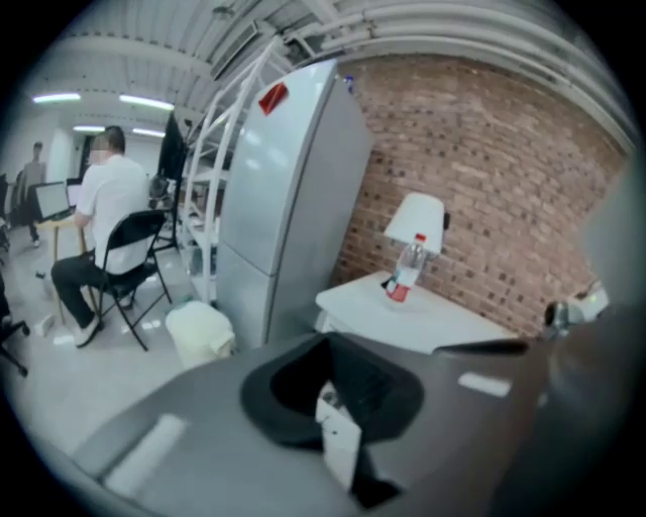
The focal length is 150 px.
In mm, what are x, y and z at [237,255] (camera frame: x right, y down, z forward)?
(-385, -8, 636)

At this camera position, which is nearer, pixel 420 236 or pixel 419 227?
pixel 420 236

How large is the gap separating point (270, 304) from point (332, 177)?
1.938 ft

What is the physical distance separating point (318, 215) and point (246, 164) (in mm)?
398

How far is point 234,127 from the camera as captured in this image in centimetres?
83.1

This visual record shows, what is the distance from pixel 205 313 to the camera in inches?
22.23

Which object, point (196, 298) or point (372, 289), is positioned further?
point (196, 298)

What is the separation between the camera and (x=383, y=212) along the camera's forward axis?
2.771ft

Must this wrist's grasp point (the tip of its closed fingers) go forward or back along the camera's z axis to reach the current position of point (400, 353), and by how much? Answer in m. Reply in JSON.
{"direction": "back", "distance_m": 0.047}

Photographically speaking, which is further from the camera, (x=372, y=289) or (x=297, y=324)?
(x=297, y=324)

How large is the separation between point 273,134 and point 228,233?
490 millimetres

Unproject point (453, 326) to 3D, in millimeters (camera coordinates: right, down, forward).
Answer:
(432, 228, 387)

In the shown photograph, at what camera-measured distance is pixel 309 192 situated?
0.529 m

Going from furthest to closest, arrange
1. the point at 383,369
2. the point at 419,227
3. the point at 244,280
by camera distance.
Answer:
1. the point at 244,280
2. the point at 419,227
3. the point at 383,369

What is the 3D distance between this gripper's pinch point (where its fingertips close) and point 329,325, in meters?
0.335

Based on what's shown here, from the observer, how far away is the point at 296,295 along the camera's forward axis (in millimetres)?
719

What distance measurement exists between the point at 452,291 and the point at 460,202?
472mm

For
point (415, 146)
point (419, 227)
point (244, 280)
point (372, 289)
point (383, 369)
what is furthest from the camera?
point (415, 146)

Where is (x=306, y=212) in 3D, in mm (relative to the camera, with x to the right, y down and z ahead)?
(-63, -171, 561)

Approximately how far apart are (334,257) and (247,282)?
1.661 feet

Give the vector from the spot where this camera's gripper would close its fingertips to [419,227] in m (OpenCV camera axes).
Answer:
(0.288, -0.146, 0.308)

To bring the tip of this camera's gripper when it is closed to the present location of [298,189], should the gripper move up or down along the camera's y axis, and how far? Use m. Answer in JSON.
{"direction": "up", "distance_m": 0.286}

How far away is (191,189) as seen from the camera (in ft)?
3.847

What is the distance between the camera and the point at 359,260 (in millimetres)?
948

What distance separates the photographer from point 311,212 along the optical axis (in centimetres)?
58.4

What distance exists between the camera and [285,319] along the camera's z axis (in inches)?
28.36

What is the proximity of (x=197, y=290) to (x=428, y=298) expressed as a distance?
154.6 centimetres
